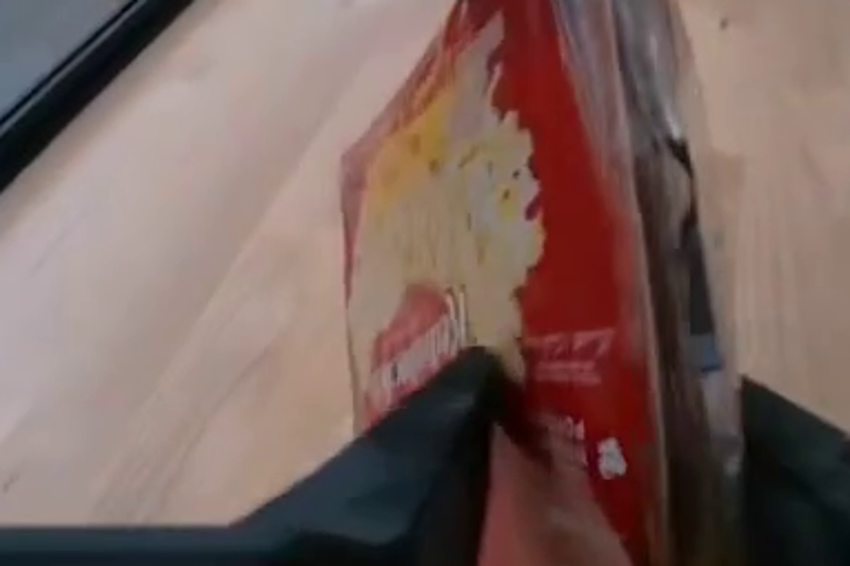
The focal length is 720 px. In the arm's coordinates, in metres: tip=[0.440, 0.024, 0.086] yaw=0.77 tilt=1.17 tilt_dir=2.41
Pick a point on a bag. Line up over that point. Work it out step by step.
Bag: pixel (535, 191)
Going straight down, the gripper lands at: (585, 390)
Gap right in the image ≈ -0.002 m
Gap up in the image ≈ 0.008 m
Image right, in the arm's axes = (cos(yaw), sin(yaw)) = (cos(0.77), sin(0.77)) = (0.718, 0.696)
Image up, in the arm's axes = (-sin(yaw), cos(yaw)) = (-0.696, 0.718)
Move = gap right × image right + gap up × image up = -0.002 × (0.718, 0.696) + 0.008 × (-0.696, 0.718) = (-0.007, 0.004) m
Target = tip + move = (0.440, 0.024) + (-0.007, 0.004) = (0.433, 0.028) m
Length of the move = √((-0.007)² + 0.004²) = 0.008 m
Already lined up (within 0.02 m)? 0.008 < 0.02, so yes
